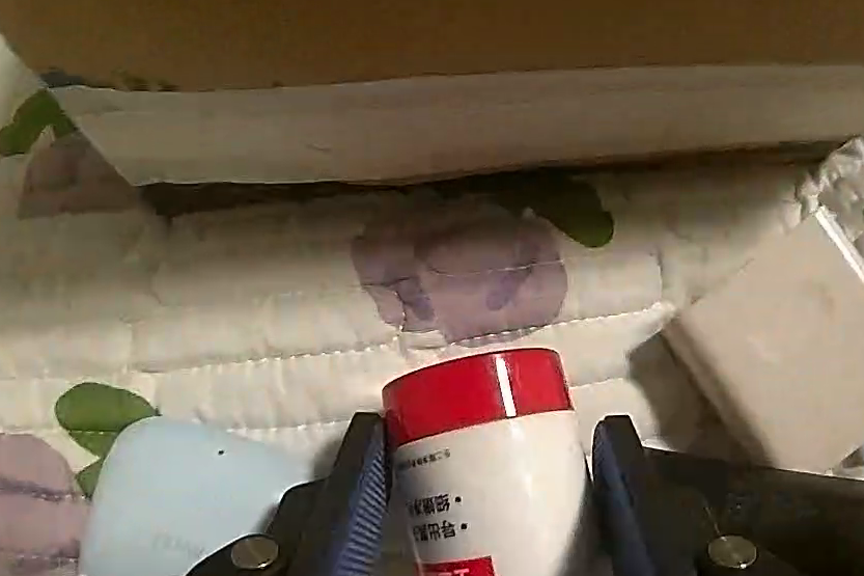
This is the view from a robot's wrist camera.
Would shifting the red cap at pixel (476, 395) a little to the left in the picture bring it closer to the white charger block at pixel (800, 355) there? no
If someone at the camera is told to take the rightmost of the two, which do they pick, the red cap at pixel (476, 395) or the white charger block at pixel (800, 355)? the white charger block
